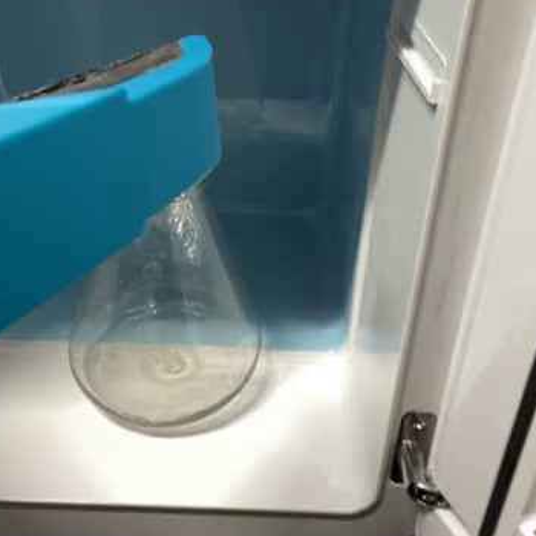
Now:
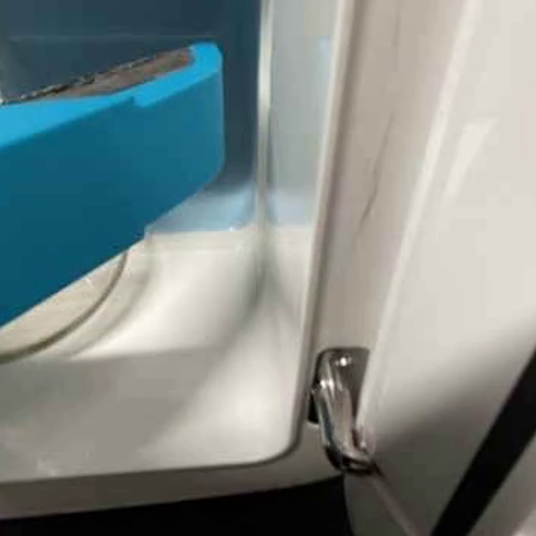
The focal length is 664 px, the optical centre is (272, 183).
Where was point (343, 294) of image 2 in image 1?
[422, 373]
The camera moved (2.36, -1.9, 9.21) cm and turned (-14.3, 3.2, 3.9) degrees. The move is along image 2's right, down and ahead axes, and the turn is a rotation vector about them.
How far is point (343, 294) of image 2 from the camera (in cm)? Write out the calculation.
Same point in image 1: (422, 373)
Lens distortion: small
Corrected for the turn = (422, 373) rotated by (14.3, -3.2, -3.9) degrees = (385, 193)
Shift in y = 193 - 294 = -101 px
Pixels from centre = 193 - 183 = 10 px
Depth = (focal length * move down - pixels from centre * move ahead) / shift = (664 * (-1.9) - 10 * 9.21) / (-101) = (-1261.6 - 92.1) / (-101) = -1353.7 / (-101) = 13.4 cm
